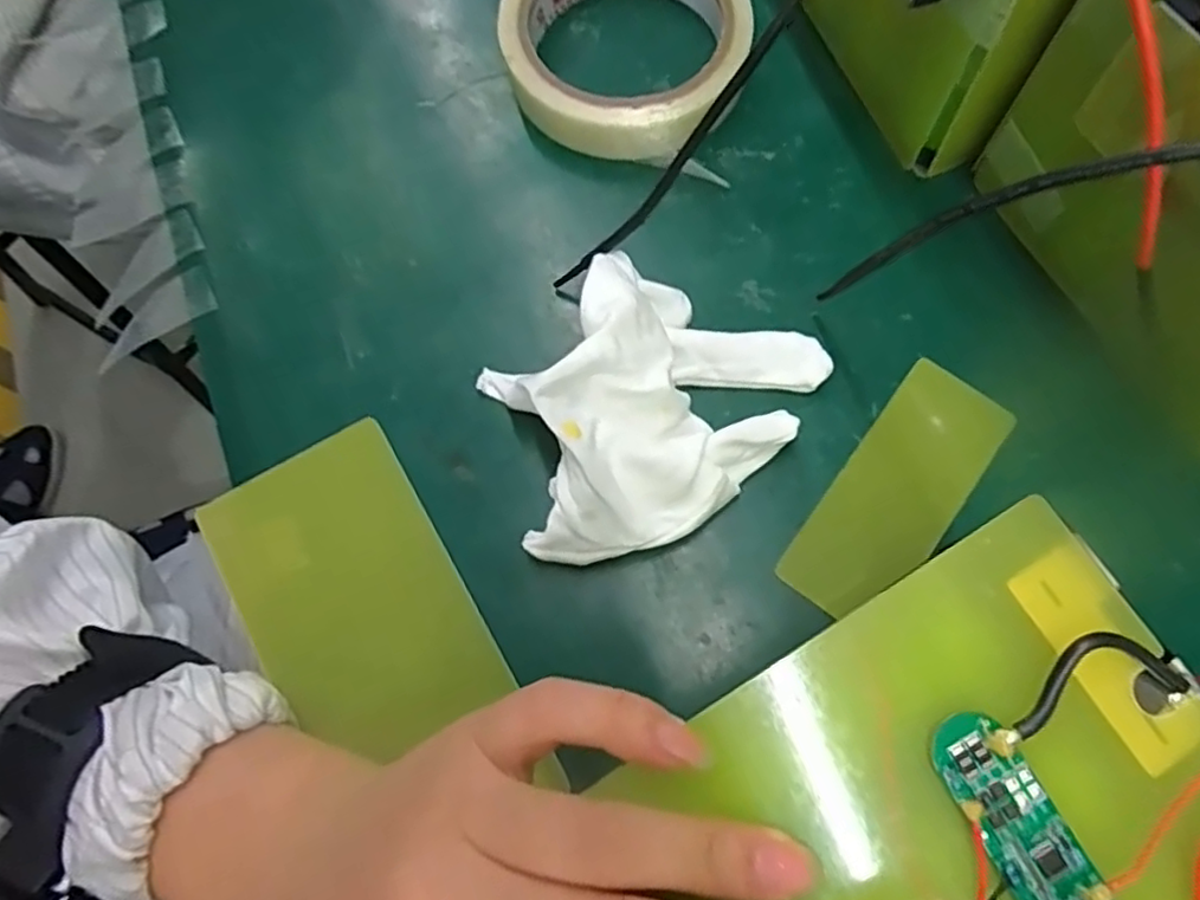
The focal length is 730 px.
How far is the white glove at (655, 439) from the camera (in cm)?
24.0
